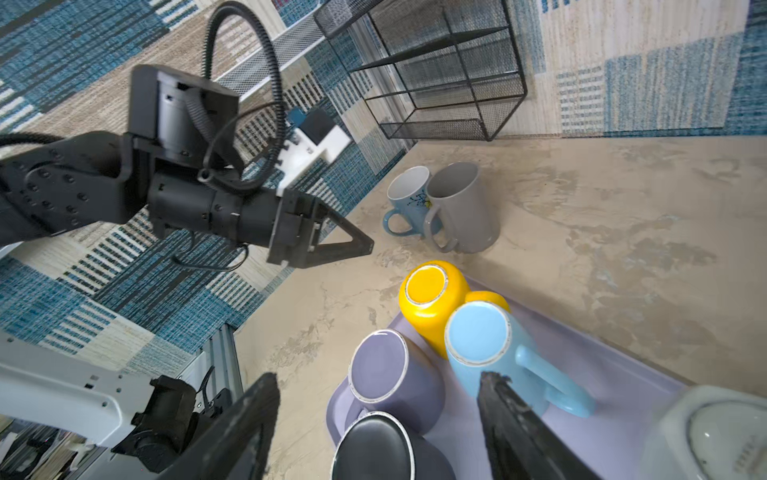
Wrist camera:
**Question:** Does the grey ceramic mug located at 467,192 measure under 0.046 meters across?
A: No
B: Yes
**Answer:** A: No

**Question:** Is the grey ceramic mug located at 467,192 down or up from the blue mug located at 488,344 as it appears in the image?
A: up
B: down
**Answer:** A: up

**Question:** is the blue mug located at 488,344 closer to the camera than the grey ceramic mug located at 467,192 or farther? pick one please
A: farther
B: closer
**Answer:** B: closer

